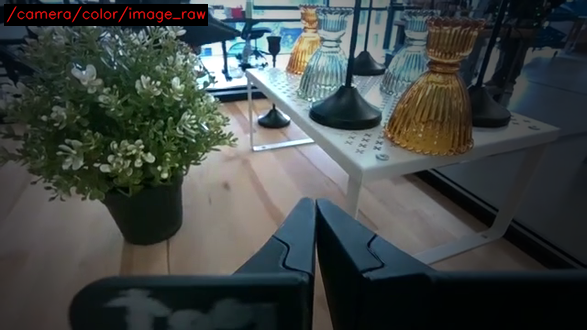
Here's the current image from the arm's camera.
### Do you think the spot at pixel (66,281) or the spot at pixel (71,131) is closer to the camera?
the spot at pixel (71,131)

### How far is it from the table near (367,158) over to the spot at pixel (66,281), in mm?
298 mm

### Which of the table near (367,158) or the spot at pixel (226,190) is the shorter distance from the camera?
the table near (367,158)

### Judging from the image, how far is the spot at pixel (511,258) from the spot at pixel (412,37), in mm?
265 mm

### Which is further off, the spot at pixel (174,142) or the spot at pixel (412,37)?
the spot at pixel (412,37)

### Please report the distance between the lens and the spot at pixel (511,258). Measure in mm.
319 mm

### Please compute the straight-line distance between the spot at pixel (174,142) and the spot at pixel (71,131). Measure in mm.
73 mm

